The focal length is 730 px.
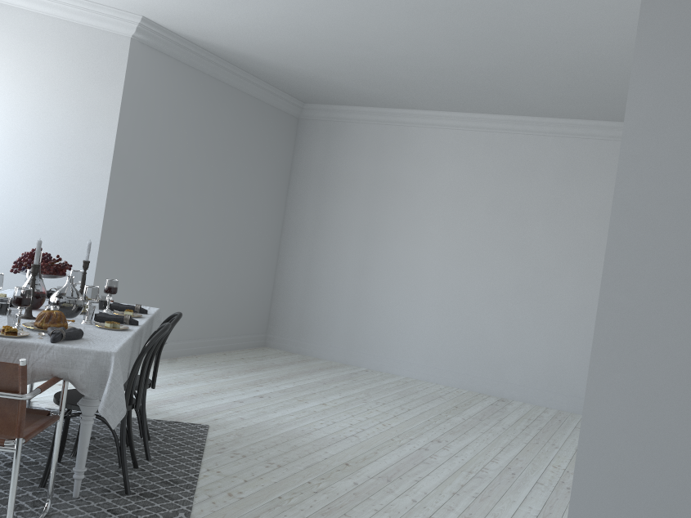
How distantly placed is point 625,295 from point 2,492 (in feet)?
10.6

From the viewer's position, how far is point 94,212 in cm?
682

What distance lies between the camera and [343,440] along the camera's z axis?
18.5 feet

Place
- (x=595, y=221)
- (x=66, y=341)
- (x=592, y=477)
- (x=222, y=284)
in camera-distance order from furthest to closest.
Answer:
(x=222, y=284) > (x=595, y=221) > (x=66, y=341) > (x=592, y=477)

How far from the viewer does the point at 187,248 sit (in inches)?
319

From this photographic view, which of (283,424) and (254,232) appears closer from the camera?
(283,424)

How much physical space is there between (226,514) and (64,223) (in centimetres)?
384

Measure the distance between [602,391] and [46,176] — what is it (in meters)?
5.84

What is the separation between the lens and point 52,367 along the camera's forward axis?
3.32m

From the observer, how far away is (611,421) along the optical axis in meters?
2.00

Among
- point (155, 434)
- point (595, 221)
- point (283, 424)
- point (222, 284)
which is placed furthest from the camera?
point (222, 284)

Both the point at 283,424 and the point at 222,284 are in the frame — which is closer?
the point at 283,424

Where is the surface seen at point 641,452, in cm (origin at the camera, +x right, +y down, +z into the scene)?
(80, 52, 196)

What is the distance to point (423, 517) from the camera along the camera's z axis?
421cm

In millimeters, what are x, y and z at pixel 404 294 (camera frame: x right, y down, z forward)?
(746, 449, 9186)

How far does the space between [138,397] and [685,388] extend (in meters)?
2.99

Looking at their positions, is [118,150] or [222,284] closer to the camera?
[118,150]

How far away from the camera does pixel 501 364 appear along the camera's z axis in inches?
341

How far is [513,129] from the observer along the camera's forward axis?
8.67 m

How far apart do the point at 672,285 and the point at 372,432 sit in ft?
14.3

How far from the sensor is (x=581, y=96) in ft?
23.8

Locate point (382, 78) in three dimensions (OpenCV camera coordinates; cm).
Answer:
(39, -194, 772)

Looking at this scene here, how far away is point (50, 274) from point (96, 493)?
5.28ft
